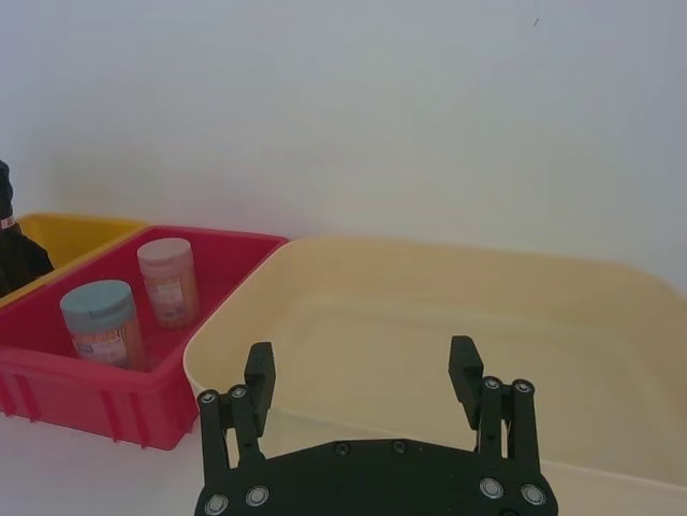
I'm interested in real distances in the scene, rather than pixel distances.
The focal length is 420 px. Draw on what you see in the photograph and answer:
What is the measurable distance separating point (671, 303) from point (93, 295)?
47.8cm

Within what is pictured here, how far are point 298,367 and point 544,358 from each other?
21.8cm

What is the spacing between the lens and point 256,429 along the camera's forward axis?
13.6 cm

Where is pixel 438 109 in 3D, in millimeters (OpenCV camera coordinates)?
(83, -133, 376)

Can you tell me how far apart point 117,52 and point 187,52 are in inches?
3.33

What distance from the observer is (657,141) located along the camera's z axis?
33.1cm

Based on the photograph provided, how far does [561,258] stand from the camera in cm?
38.2

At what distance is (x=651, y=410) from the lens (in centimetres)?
30.9

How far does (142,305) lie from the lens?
1.493 ft

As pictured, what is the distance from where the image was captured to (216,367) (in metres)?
0.30

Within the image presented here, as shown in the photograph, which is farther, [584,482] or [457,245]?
[457,245]

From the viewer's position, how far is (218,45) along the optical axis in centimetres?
41.2

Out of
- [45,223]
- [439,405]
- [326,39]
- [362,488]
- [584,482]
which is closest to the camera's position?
[362,488]

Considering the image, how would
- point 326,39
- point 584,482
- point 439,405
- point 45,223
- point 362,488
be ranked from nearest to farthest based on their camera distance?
point 362,488
point 584,482
point 439,405
point 326,39
point 45,223

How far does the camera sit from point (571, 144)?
351 mm

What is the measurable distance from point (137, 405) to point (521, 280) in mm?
337

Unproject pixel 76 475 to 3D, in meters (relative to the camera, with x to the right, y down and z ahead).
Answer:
(-0.181, 0.146, 0.281)

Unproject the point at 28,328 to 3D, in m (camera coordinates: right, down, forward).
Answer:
(-0.263, 0.058, 0.347)

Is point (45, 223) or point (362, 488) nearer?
point (362, 488)

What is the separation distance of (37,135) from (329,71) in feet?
1.27

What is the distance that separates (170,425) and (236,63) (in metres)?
0.33

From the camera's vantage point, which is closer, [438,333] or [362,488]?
[362,488]

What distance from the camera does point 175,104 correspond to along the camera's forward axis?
1.482 ft
